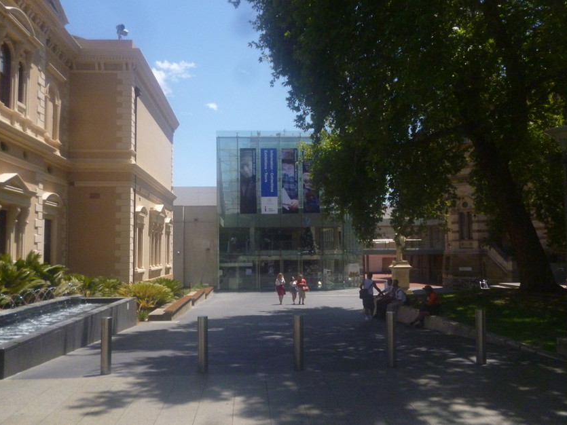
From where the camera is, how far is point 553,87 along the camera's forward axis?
16.4 m

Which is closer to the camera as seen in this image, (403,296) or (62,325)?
(62,325)

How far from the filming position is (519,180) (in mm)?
21984

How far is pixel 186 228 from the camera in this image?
48.0 m

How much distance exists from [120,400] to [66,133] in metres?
21.2

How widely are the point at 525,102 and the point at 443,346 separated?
8.02 meters

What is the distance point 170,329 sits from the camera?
17510mm

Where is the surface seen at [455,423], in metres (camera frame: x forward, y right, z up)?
(7.04, 2.02, -2.48)

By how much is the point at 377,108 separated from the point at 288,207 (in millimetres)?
30414

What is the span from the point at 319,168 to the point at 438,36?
7.13 meters

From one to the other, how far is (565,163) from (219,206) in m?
34.4

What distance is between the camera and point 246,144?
148ft

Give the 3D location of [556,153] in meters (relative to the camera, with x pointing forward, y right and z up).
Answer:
(19.81, 9.02, 1.96)

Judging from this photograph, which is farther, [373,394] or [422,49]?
[422,49]

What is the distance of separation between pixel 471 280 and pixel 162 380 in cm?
3208

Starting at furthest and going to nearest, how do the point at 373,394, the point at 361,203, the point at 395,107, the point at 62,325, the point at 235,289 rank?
the point at 235,289 → the point at 361,203 → the point at 395,107 → the point at 62,325 → the point at 373,394

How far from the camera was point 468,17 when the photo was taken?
1665cm

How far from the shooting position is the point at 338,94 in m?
15.9

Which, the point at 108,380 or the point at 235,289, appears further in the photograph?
the point at 235,289

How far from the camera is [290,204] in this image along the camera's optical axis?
4497 centimetres

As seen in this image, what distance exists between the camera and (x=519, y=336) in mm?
13228

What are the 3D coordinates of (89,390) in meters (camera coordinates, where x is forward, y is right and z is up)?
(8.50, -2.76, -2.52)

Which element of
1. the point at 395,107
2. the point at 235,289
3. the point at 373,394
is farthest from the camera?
the point at 235,289
